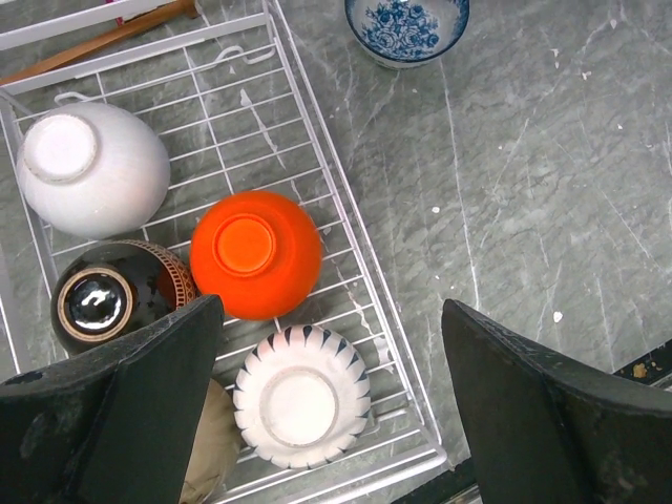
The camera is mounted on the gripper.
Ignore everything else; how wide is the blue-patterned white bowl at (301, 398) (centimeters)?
~10.3 cm
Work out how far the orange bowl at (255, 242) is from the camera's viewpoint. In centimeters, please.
~30.6 cm
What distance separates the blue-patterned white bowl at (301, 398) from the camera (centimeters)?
~29.3 cm
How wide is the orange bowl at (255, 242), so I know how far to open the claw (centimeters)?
~10.4 cm
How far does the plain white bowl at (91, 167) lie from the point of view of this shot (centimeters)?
~30.4 cm
